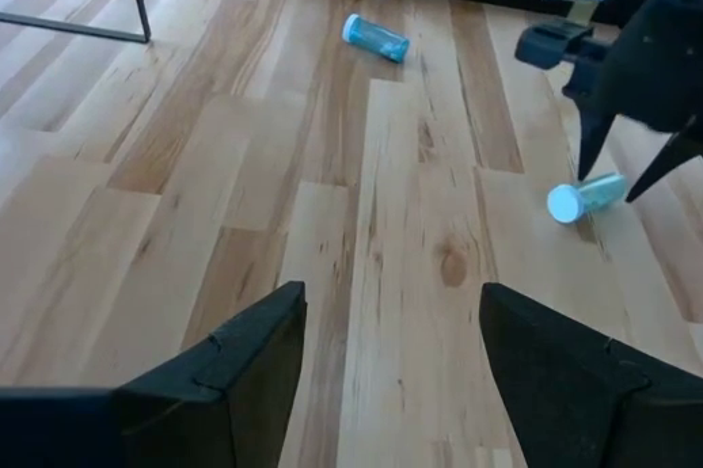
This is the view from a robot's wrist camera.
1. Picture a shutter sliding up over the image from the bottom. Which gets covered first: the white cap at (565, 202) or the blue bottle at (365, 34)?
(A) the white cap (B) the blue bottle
(A)
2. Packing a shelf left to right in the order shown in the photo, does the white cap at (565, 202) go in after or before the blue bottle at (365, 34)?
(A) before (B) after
(B)
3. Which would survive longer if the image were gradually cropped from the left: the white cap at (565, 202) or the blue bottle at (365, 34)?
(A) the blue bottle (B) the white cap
(B)
